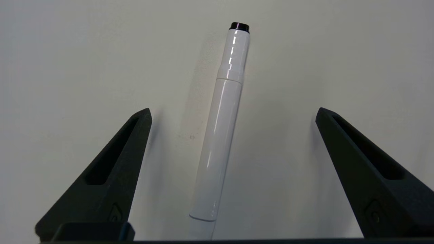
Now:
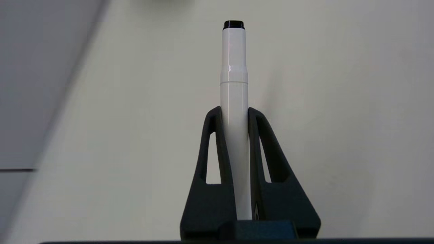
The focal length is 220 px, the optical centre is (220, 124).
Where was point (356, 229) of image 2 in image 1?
[248, 172]
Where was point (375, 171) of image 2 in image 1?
[273, 92]
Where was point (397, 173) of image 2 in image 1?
[298, 91]
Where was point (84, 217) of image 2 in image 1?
out of view
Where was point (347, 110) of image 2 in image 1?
[239, 8]
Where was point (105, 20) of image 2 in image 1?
out of view
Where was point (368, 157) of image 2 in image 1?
[264, 73]
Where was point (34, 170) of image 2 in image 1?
out of view
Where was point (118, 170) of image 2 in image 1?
out of view
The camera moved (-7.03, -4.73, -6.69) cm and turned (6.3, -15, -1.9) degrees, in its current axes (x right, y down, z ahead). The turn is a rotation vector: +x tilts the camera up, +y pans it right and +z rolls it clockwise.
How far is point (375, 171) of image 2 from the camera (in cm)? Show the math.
Match in image 1: (273, 92)
Lens distortion: small
Without the rotation = (273, 92) rotated by (-6.3, 15, 1.9) degrees = (340, 117)
Parallax in y = 117 − 171 = -54 px
Pixels from centre = 117 − 124 = -7 px
Depth = (focal length × move down − pixels from centre × move ahead) ÷ parallax = (220 × (-4.73) − (-7) × (-6.69)) ÷ (-54) = (-1040.6 − 46.83) ÷ (-54) = -1087.43 ÷ (-54) = 20.1 cm
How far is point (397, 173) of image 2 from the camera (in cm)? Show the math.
Match in image 1: (298, 91)
Lens distortion: small
Without the rotation = (298, 91) rotated by (-6.3, 15, 1.9) degrees = (371, 117)
Parallax in y = 117 − 173 = -56 px
Pixels from centre = 117 − 124 = -7 px
Depth = (focal length × move down − pixels from centre × move ahead) ÷ parallax = (220 × (-4.73) − (-7) × (-6.69)) ÷ (-56) = (-1040.6 − 46.83) ÷ (-56) = -1087.43 ÷ (-56) = 19.4 cm
